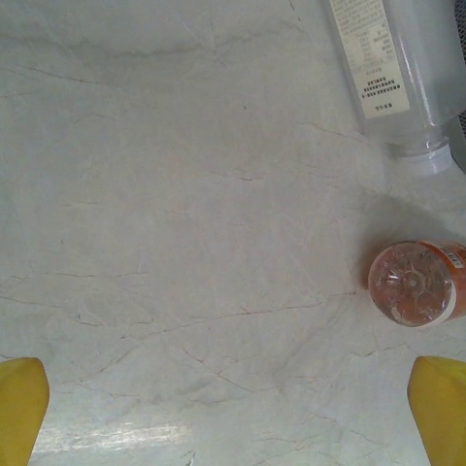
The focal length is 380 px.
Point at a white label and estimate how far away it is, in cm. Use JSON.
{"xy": [362, 24], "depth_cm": 22.6}
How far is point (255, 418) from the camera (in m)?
0.238
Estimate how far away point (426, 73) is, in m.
0.223
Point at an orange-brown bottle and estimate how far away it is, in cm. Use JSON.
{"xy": [422, 282], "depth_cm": 24.4}
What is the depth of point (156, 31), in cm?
19.1
